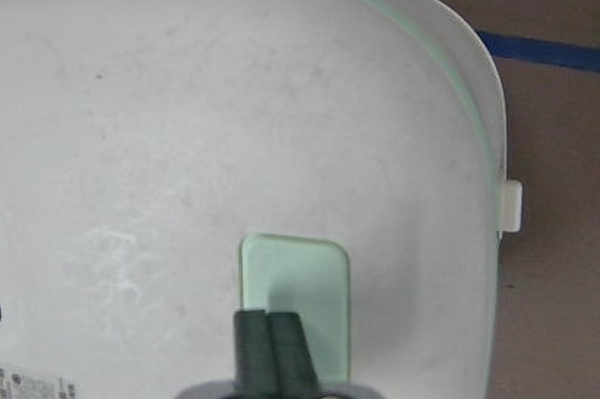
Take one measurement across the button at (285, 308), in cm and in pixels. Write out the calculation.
True size: about 2.6 cm
Edges: (242, 308), (350, 308)
Apparent size = 350 - 242 = 108 px
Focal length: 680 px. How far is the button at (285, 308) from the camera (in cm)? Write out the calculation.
Distance = focal length * true size / apparent size = 680 * 2.6 / 108 = 16.4 cm
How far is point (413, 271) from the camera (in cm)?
14.8
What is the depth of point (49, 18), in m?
0.179
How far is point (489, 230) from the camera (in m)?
0.154
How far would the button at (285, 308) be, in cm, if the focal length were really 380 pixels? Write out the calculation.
Distance = focal length * true size / apparent size = 380 * 2.6 / 108 = 9.1 cm
